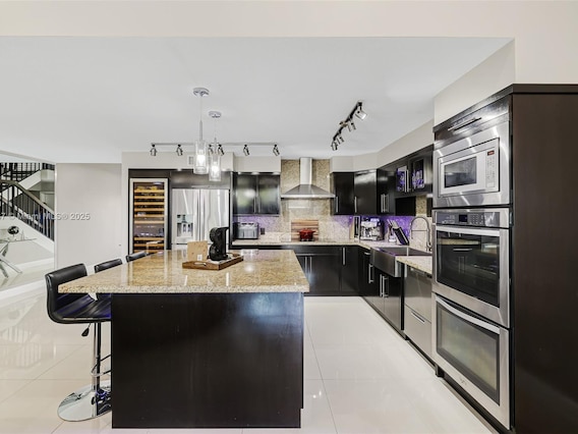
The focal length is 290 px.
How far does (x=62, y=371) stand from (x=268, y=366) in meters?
2.04

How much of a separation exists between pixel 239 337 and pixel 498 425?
70.7 inches

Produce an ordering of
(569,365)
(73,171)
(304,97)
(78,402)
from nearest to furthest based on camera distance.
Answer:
(569,365), (78,402), (304,97), (73,171)

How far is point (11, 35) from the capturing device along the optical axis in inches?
72.7

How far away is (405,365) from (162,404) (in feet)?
6.97

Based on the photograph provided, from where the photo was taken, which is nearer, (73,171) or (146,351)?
(146,351)

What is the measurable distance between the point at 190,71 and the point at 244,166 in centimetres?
295

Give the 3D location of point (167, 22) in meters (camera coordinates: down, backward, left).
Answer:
(-1.24, -1.87, 0.78)

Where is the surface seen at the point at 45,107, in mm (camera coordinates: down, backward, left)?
(-1139, -3023, 2537)

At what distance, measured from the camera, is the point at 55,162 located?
610 centimetres

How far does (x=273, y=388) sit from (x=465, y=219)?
1.79 metres

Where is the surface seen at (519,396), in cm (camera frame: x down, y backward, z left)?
(109, -180, -139)

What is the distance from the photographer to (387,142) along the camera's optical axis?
440 cm

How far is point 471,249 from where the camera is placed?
2.12 metres

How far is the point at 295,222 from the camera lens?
563cm

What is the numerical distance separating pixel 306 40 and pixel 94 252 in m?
6.56

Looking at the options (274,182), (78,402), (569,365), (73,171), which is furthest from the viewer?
(73,171)

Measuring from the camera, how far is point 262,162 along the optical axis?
523 centimetres

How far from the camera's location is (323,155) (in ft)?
17.6

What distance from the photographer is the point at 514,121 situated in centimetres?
182

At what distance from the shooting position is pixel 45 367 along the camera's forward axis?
2657mm

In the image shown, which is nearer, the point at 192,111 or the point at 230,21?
the point at 230,21

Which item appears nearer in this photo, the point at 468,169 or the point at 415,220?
the point at 468,169
